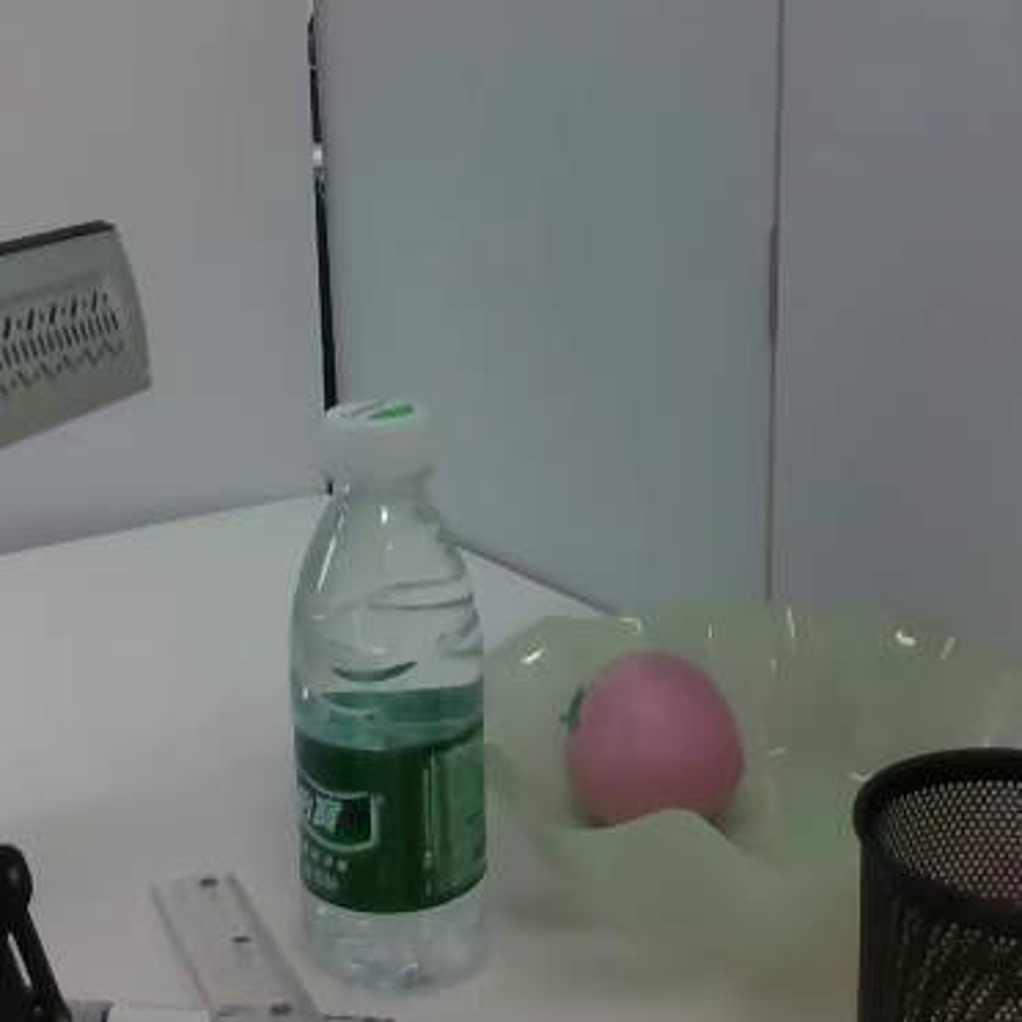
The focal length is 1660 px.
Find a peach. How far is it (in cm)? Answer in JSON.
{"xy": [652, 743], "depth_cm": 58.5}
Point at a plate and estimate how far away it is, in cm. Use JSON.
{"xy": [932, 707], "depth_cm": 63.0}
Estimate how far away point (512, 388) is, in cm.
88.0
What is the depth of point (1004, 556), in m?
0.61
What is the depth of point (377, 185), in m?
0.96
